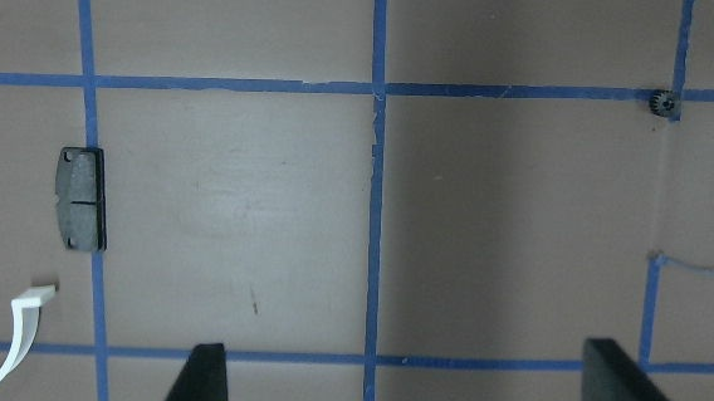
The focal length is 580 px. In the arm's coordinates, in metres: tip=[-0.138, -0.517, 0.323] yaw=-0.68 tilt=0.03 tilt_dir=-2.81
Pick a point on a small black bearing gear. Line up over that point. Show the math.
Small black bearing gear: pixel (666, 103)
Where the gripper would land: (379, 157)
Gap right in the picture ~ 0.231 m
Gap up in the picture ~ 0.042 m
Picture right, in the arm's axes = (cos(yaw), sin(yaw)) = (cos(-0.68), sin(-0.68)) = (0.778, -0.629)
Picture up, in the arm's axes = (-sin(yaw), cos(yaw)) = (0.629, 0.778)
Move = gap right * picture right + gap up * picture up = 0.231 * (0.778, -0.629) + 0.042 * (0.629, 0.778) = (0.206, -0.113) m
Target = tip + move = (-0.138, -0.517) + (0.206, -0.113) = (0.068, -0.630) m
Distance to move = sqrt(0.206**2 + (-0.113)**2) = 0.235 m
Lined up already (within 0.02 m)? 0.235 >= 0.02, so no
